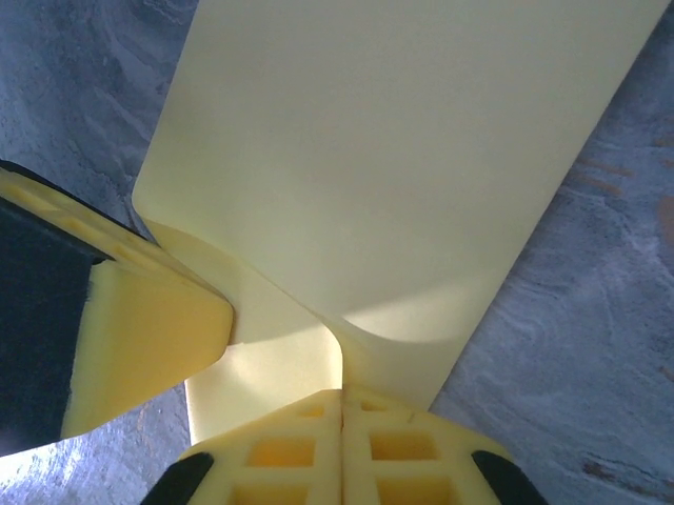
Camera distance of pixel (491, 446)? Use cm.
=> 6.5
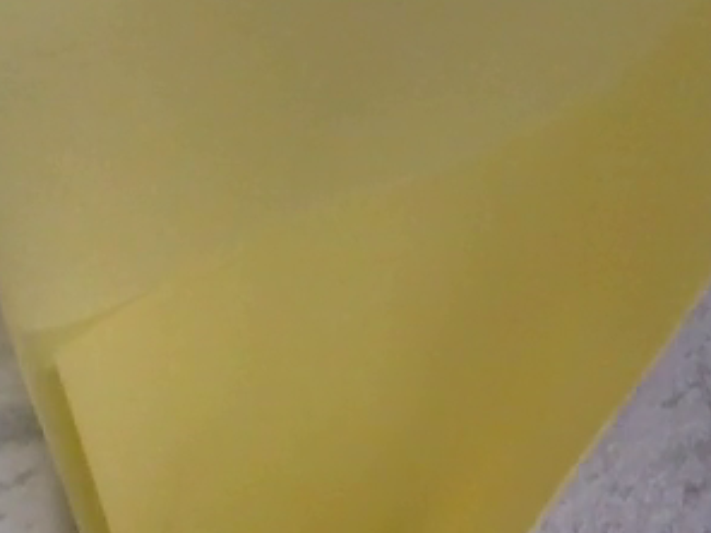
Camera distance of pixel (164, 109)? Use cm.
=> 8.1
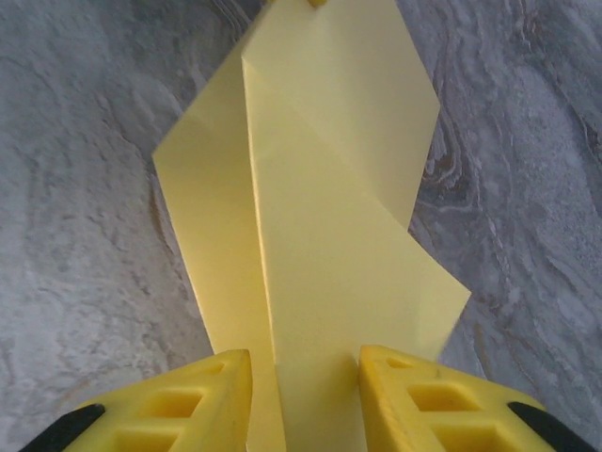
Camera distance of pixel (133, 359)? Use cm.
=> 10.4
